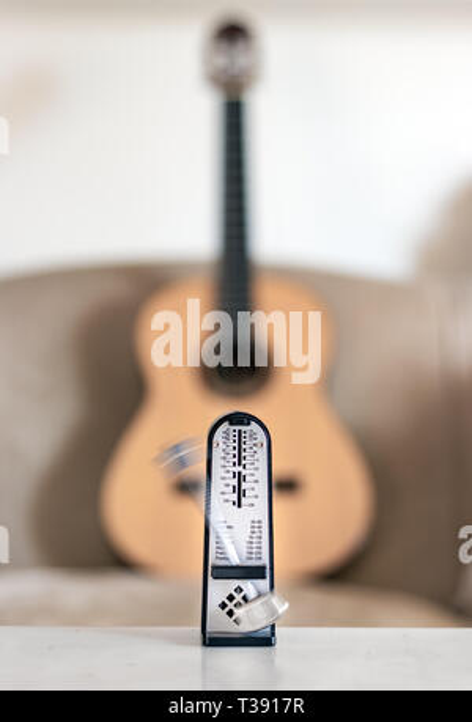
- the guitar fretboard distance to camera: 5 feet
